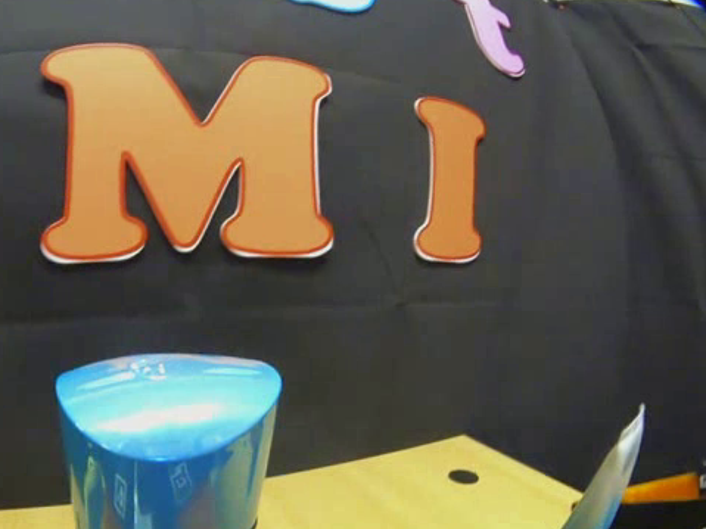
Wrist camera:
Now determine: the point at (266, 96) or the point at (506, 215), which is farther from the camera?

The point at (506, 215)

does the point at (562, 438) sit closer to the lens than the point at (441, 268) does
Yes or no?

No

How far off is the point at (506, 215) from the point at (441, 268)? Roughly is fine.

Approximately 8 in

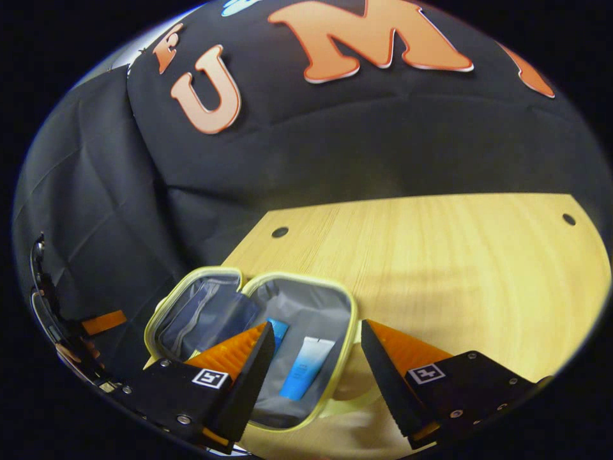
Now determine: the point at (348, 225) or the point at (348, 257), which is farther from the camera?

The point at (348, 225)

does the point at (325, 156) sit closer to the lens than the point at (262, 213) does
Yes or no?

Yes

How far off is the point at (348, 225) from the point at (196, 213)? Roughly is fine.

Approximately 21 in

